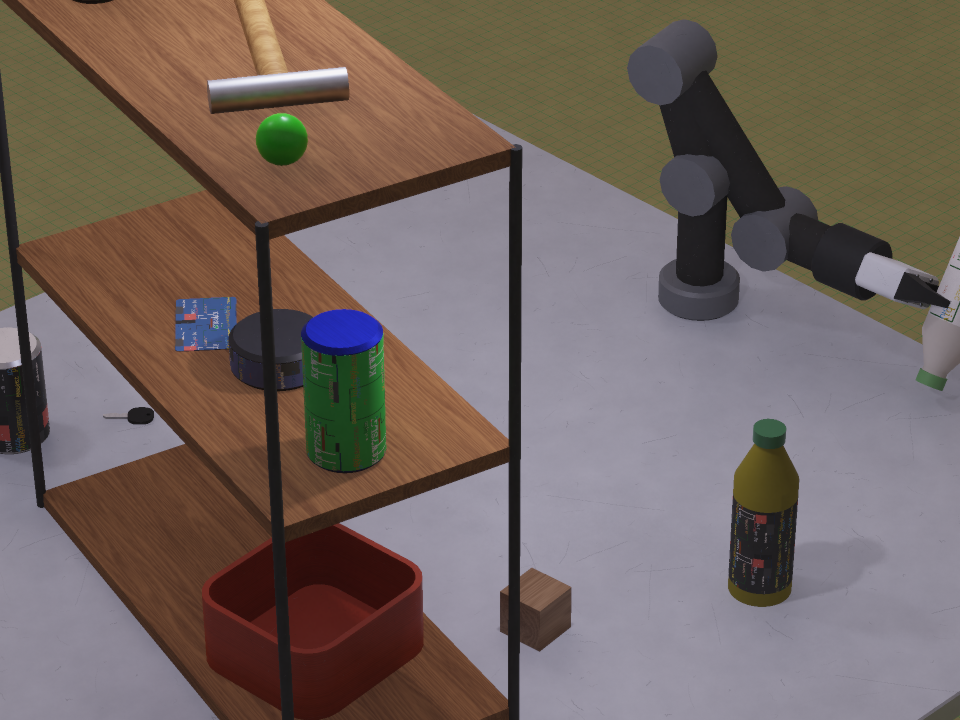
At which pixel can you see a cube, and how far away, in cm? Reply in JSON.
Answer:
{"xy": [539, 609], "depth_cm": 254.7}

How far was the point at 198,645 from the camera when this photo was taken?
8.382 feet

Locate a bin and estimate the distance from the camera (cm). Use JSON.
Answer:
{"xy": [330, 619], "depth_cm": 258.1}

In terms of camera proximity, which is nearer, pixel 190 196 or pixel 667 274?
pixel 190 196

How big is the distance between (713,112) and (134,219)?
65.6cm

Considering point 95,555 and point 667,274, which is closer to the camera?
point 95,555

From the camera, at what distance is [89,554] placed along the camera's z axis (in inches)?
105.46

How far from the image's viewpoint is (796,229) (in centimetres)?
297.1

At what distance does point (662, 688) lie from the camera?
8.285 feet

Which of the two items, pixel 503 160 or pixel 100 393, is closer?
pixel 503 160

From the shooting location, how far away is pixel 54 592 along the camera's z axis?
264.7cm

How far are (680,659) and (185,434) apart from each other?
0.521 metres

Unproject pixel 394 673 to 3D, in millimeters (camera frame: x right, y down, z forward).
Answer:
(-77, 281, 2520)

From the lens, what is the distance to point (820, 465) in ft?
9.238

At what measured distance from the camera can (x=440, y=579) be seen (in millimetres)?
2661

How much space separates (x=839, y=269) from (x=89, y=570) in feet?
2.764

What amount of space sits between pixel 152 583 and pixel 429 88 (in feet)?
2.058

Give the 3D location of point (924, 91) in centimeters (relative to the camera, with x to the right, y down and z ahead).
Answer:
(77.1, -46.6, 487.0)

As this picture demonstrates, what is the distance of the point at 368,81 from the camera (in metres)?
2.270
